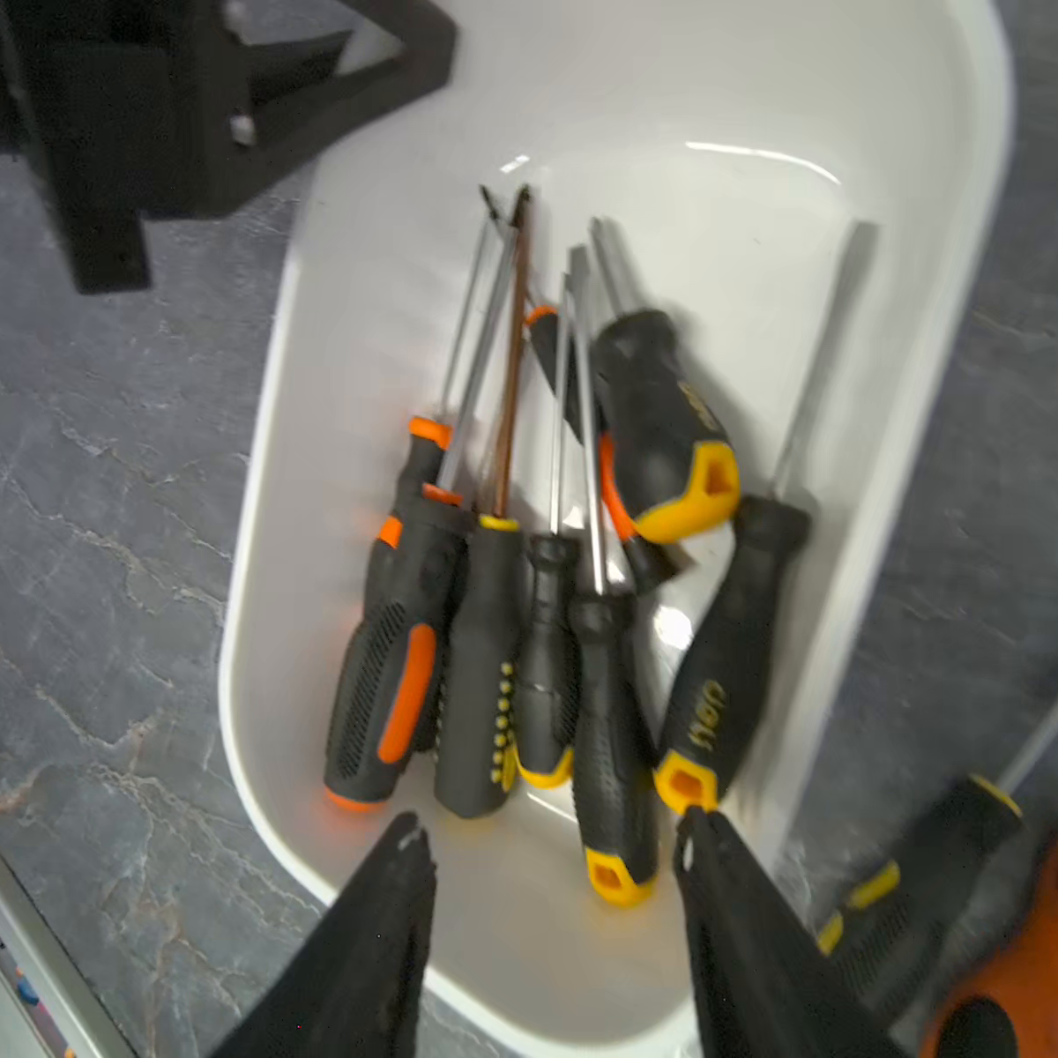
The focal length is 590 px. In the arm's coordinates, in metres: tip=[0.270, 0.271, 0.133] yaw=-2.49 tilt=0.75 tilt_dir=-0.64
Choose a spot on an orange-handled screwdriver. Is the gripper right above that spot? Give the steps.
Orange-handled screwdriver: pixel (1056, 916)
Spot straight below the gripper: (622, 777)
Offset right in the picture: about 0.112 m
Offset up in the picture: about -0.031 m
Picture right, in the arm's axes = (cos(yaw), sin(yaw)) = (cos(-2.49), sin(-2.49)) = (-0.795, -0.606)
Picture up, in the arm's axes = (-sin(yaw), cos(yaw)) = (0.606, -0.795)
Move = offset right * picture right + offset up * picture up = 0.112 * (-0.795, -0.606) + (-0.031) * (0.606, -0.795) = (-0.108, -0.043) m
Target = tip + move = (0.270, 0.271) + (-0.108, -0.043) = (0.162, 0.228) m
Distance to move = sqrt((-0.108)^2 + (-0.043)^2) = 0.116 m
Lined up (within 0.02 m)? 0.116 >= 0.02, so no
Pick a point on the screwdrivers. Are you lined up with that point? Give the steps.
Screwdrivers: pixel (488, 641)
Spot straight below the gripper: (622, 777)
Offset right in the picture: about -0.042 m
Offset up in the picture: about 0.036 m
Picture right, in the arm's axes = (cos(yaw), sin(yaw)) = (cos(-2.49), sin(-2.49)) = (-0.795, -0.606)
Picture up, in the arm's axes = (-sin(yaw), cos(yaw)) = (0.606, -0.795)
Move = offset right * picture right + offset up * picture up = -0.042 * (-0.795, -0.606) + 0.036 * (0.606, -0.795) = (0.055, -0.003) m
Target = tip + move = (0.270, 0.271) + (0.055, -0.003) = (0.325, 0.268) m
Distance to move = sqrt(0.055^2 + (-0.003)^2) = 0.055 m
Lined up (within 0.02 m)? 0.055 >= 0.02, so no
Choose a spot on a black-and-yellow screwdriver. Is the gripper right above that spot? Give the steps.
Black-and-yellow screwdriver: pixel (930, 868)
Spot straight below the gripper: (622, 777)
Offset right in the picture: about 0.083 m
Offset up in the picture: about -0.023 m
Picture right, in the arm's axes = (cos(yaw), sin(yaw)) = (cos(-2.49), sin(-2.49)) = (-0.795, -0.606)
Picture up, in the arm's axes = (-sin(yaw), cos(yaw)) = (0.606, -0.795)
Move = offset right * picture right + offset up * picture up = 0.083 * (-0.795, -0.606) + (-0.023) * (0.606, -0.795) = (-0.080, -0.032) m
Target = tip + move = (0.270, 0.271) + (-0.080, -0.032) = (0.190, 0.239) m
Distance to move = sqrt((-0.080)^2 + (-0.032)^2) = 0.086 m
Lined up (within 0.02 m)? 0.086 >= 0.02, so no
